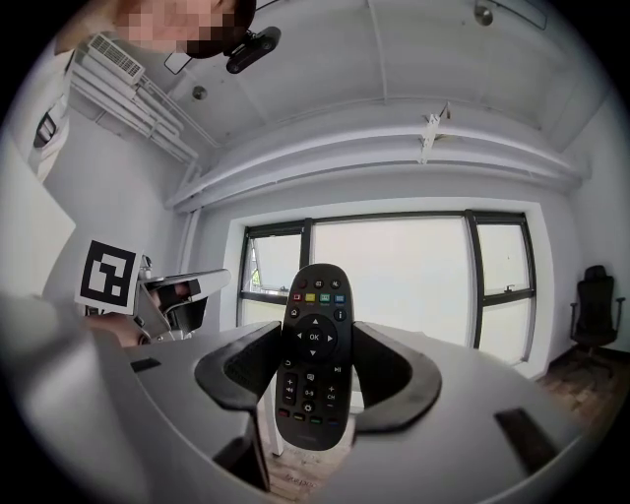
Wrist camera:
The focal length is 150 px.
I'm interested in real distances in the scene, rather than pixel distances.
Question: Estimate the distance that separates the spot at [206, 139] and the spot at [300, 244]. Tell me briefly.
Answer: 2.30 m

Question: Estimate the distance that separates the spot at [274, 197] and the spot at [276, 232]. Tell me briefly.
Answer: 0.43 m

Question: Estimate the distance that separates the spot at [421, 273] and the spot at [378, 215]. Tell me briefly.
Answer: 0.69 m

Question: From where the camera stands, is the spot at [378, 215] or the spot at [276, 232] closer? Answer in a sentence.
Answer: It looks like the spot at [378, 215] is nearer.

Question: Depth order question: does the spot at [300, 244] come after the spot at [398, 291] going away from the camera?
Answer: yes

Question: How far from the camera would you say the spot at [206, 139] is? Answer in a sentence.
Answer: It's roughly 1.66 m from the lens.

